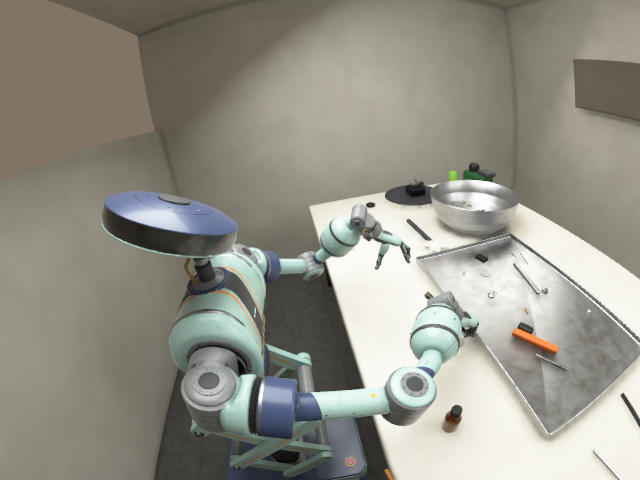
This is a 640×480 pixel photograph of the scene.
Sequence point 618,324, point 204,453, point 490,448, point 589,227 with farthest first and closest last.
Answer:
point 589,227 > point 204,453 > point 618,324 > point 490,448

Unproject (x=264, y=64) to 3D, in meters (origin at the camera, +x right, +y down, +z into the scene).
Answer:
(-0.474, -1.498, 2.063)

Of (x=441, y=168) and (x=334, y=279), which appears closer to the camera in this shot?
(x=334, y=279)

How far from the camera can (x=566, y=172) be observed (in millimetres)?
1997

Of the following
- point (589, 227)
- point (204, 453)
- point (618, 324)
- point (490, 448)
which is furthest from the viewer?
point (589, 227)

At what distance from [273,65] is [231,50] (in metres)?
0.400

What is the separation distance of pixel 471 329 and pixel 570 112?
2.573m

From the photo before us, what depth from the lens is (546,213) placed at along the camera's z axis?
7.912ft

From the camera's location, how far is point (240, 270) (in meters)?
0.639

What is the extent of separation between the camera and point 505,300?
91.3 cm

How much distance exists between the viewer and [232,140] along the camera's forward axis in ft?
7.603

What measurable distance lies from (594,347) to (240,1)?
10.223ft

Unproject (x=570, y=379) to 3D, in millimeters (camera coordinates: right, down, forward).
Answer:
(754, 420, 537)

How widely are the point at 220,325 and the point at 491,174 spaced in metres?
2.060

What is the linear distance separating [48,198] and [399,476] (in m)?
1.634

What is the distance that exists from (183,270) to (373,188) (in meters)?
1.942

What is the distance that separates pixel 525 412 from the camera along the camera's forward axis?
522 mm

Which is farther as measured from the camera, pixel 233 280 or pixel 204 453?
pixel 204 453

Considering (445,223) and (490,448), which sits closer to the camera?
(490,448)

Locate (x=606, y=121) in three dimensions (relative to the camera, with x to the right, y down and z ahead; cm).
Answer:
(241.6, -99.9, 134.3)

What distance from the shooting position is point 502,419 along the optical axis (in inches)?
20.96

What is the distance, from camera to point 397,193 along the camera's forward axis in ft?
6.941

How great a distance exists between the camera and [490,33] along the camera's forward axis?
81.45 inches
